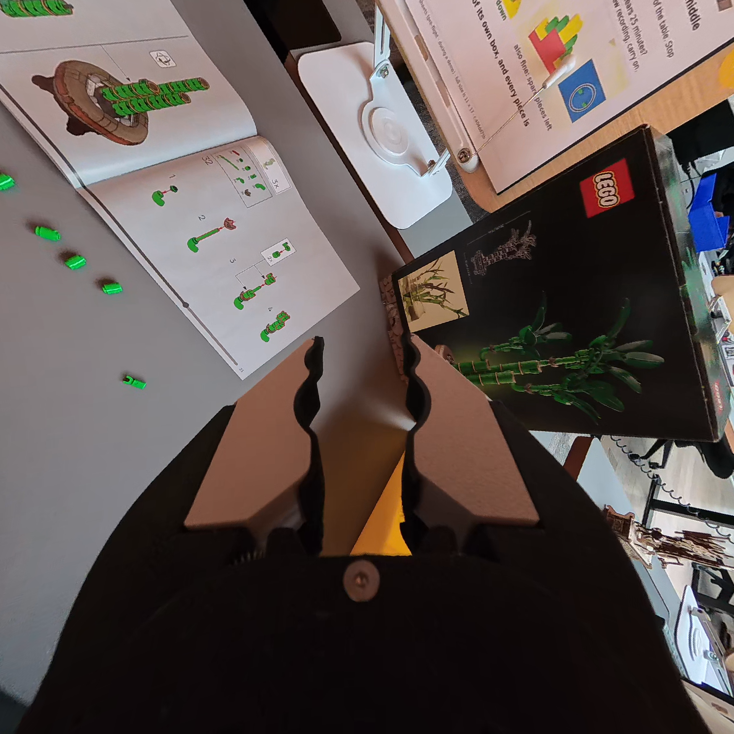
how far is it the black set box at column 576, row 302 to the open instruction booklet at column 222, row 222
[a] 0.670 metres
[b] 0.313 metres
Answer: b
Quick check: how far is point column 518, row 364 from point column 584, row 453?
[a] 0.467 metres
[b] 0.683 metres
Answer: a
Which is the far one, the black set box at column 576, row 302 or the open instruction booklet at column 222, row 222?
[a] the open instruction booklet
[b] the black set box
Answer: a
Report the depth value at the printed board at column 556, row 71.
[a] 0.408 metres
[b] 0.701 metres
[c] 0.237 metres
[d] 0.138 metres
Answer: c
From where this photo was taken, how far away is the white stand at column 369, row 131?
[a] 0.759 metres
[b] 0.398 metres
[c] 2.769 metres
[d] 1.450 metres
Answer: b
How far off is point column 327, row 198 from whoever took this picture?
[a] 0.761 metres
[b] 0.363 metres
Answer: b
